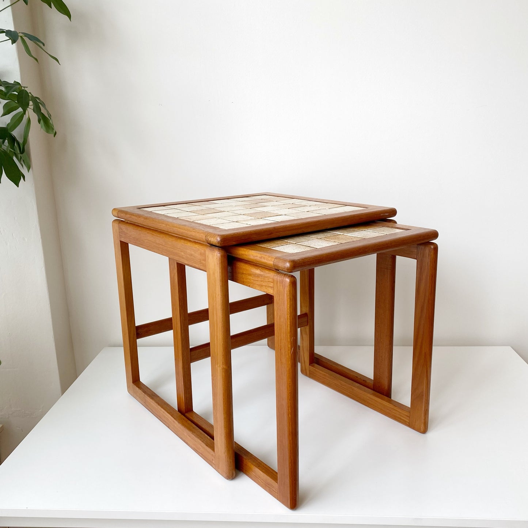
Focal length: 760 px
- Is the wooden table leg seen at 286,387 farther from the camera than the tile table top seen at 249,216? Reply YES or NO.
= NO
- Q: distance between the wooden table leg seen at 286,387 and the ceramic tile inlay seen at 249,210 (centimetres)?
= 46
- Tell me how far into the scene the ceramic tile inlay seen at 249,210 sits, measured from the camera. I need it in centimetres.
= 162
